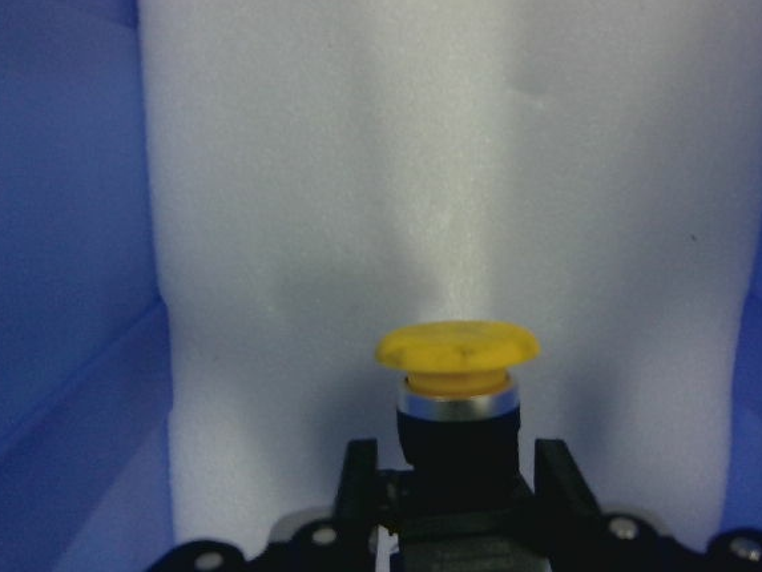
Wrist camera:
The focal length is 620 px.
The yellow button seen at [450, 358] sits 3.3 centimetres from the gripper's fingertips.
